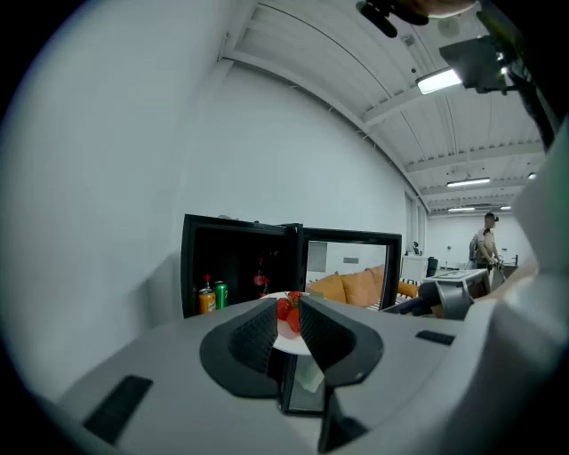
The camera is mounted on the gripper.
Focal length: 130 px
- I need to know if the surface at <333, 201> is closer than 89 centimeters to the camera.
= no
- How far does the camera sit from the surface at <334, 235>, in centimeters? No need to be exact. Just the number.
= 43
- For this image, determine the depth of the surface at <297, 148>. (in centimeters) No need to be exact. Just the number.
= 111
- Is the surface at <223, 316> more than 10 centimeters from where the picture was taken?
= no
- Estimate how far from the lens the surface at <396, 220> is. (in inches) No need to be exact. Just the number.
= 85
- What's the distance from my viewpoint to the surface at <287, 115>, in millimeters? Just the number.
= 1080
